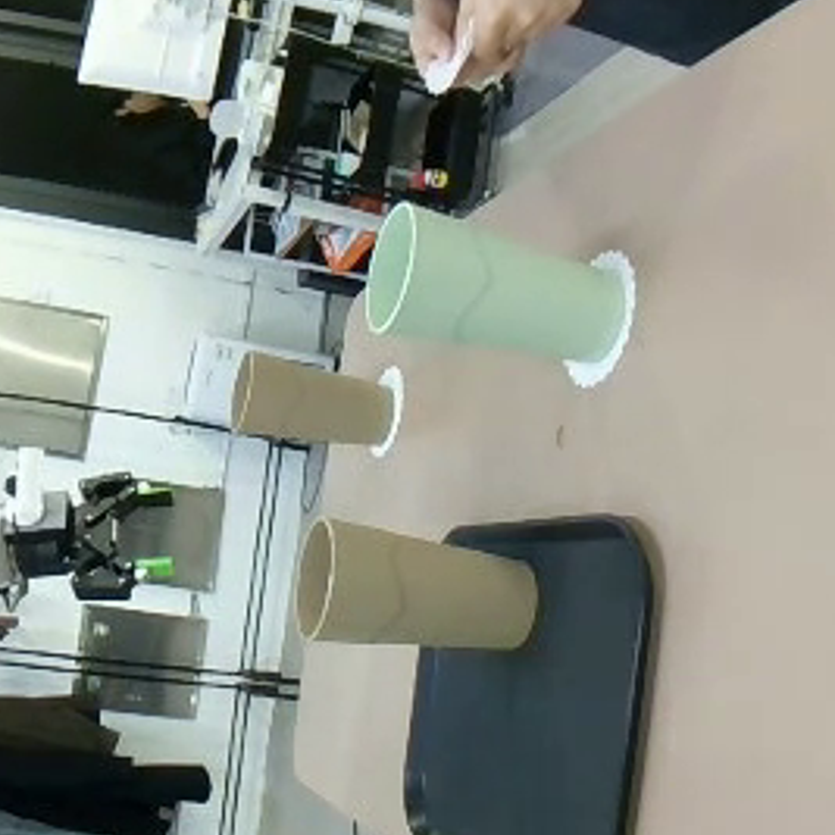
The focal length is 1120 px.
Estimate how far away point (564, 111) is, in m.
2.84
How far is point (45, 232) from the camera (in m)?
4.44
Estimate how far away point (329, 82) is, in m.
3.40
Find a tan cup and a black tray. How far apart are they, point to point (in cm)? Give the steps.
Tan cup: pixel (370, 583), depth ≈ 74.1 cm
Black tray: pixel (523, 736), depth ≈ 78.9 cm
Offset across the image ≈ 15.4 cm
Depth offset = 78.9 − 74.1 = 4.8 cm
Straight-line distance = √(offset across the image² + depth offset²) = √(15.4² + 4.8²) = 16.1 cm
